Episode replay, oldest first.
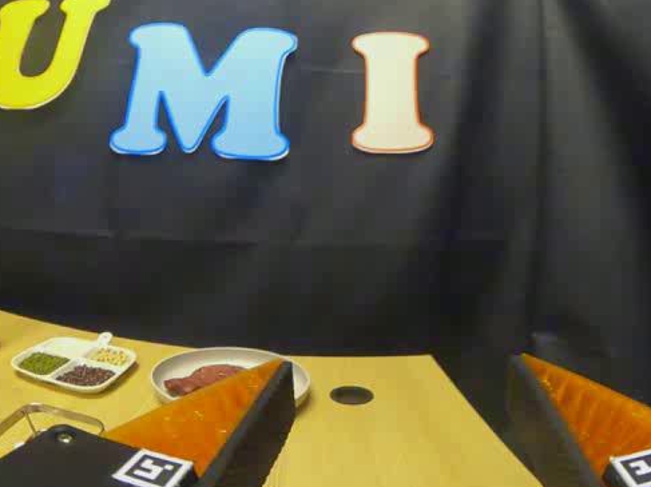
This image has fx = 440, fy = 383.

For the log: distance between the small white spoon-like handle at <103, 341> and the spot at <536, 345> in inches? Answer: 30
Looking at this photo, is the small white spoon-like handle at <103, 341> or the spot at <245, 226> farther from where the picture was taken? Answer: spot at <245, 226>
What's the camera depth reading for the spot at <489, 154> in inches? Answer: 33
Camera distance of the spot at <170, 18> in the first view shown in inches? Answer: 30
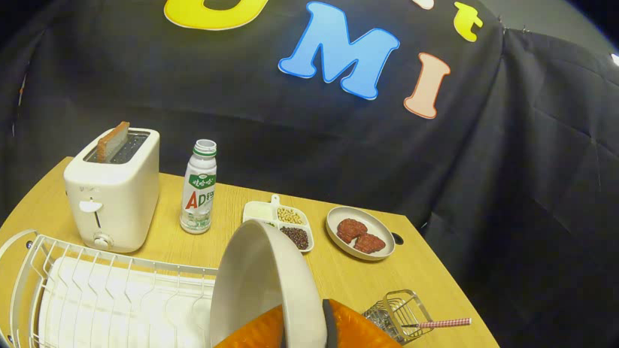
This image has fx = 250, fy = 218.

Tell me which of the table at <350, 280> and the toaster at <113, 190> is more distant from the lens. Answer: table
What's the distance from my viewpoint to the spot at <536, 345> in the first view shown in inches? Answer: 30
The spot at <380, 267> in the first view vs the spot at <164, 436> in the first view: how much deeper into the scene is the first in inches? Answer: 29
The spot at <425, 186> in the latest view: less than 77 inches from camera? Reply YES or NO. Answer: YES
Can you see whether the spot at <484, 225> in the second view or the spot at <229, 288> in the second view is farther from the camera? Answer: spot at <484, 225> in the second view
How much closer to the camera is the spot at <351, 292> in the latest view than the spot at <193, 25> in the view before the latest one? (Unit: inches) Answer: 14
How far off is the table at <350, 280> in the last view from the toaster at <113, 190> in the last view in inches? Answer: 18
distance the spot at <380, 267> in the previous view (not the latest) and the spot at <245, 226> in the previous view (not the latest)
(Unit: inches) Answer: 10
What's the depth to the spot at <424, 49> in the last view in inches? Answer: 30
